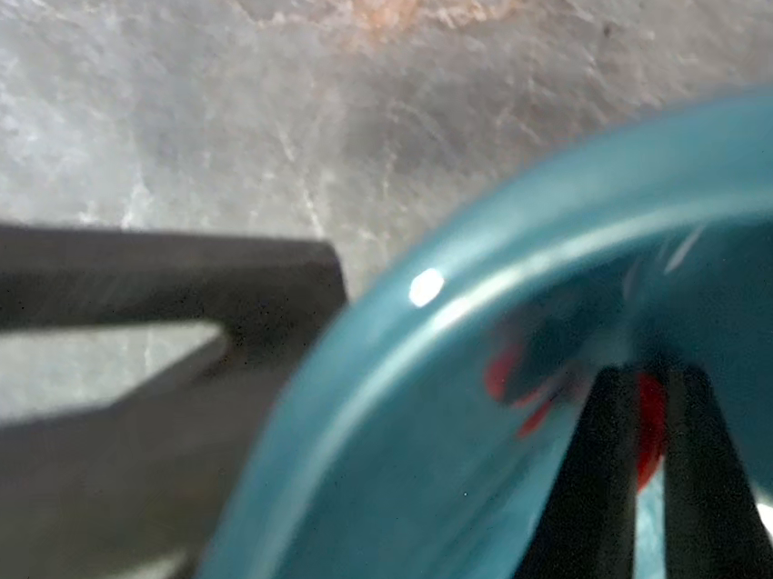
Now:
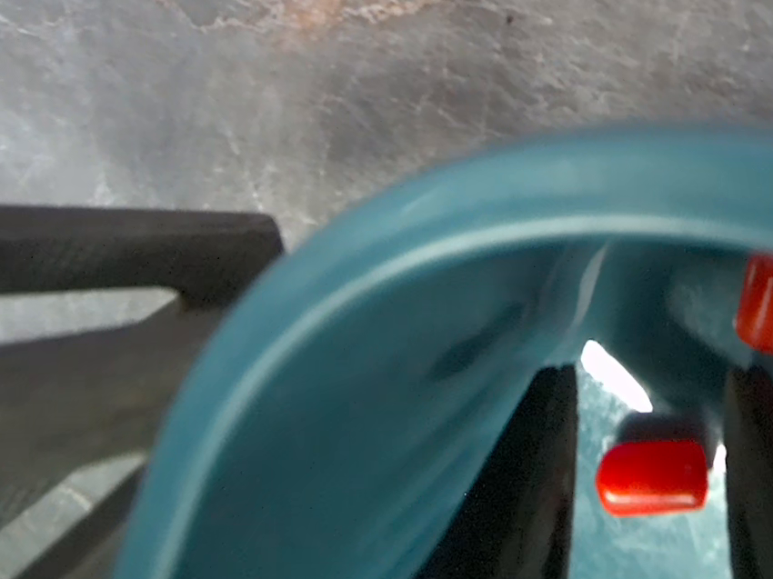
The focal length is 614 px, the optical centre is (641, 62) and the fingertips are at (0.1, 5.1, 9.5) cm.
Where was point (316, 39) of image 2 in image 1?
[386, 41]
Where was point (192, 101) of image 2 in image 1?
[244, 100]
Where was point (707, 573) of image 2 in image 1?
out of view
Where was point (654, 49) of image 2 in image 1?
[771, 71]
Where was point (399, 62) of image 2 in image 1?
[479, 70]
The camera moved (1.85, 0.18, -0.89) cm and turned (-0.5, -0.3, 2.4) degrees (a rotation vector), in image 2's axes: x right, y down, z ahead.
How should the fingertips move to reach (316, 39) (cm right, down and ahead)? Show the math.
In image 1: (386, 41)
Lens distortion: small
Without the rotation = (386, 41) rotated by (0.5, 0.3, -2.4) degrees = (389, 46)
Disparity in x = 389 - 316 = 73 px
Pixels from centre = 389 - 641 = -252 px
Depth = (focal length * move right - pixels from centre * move ahead) / disparity = (614 * 1.85 - (-252) * (-0.89)) / 73 = (1135.9 - 224.28) / 73 = 911.62 / 73 = 12.5 cm
Right of the camera = (x - centre x) * depth / focal length = (316 - 641) * 12.5 / 614 = -6.6 cm
Down from the camera = (y - centre y) * depth / focal length = (39 - 62) * 12.5 / 614 = -0.5 cm
Offset = (right, down, depth) - fingertips = (-6.6, -0.5, 12.5) - (0.1, 5.1, 9.5) = (-6.7, -5.6, 3.0) cm
Would closing now pinch that exact spot? no
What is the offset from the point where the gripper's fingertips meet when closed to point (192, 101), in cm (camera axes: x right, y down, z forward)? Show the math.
In image 1: (244, 100)
Lens distortion: small
Without the rotation = (244, 100) rotated by (0.5, 0.3, -2.4) degrees = (251, 111)
Disparity in x = 251 - 192 = 59 px
Pixels from centre = 251 - 641 = -390 px
Depth = (focal length * move right - pixels from centre * move ahead) / disparity = (614 * 1.85 - (-390) * (-0.89)) / 59 = (1135.9 - 347.1) / 59 = 788.8 / 59 = 13.4 cm
Right of the camera = (x - centre x) * depth / focal length = (192 - 641) * 13.4 / 614 = -9.8 cm
Down from the camera = (y - centre y) * depth / focal length = (101 - 62) * 13.4 / 614 = 0.9 cm
Offset = (right, down, depth) - fingertips = (-9.8, 0.9, 13.4) - (0.1, 5.1, 9.5) = (-9.9, -4.2, 3.9) cm
Would closing now pinch that exact spot? no
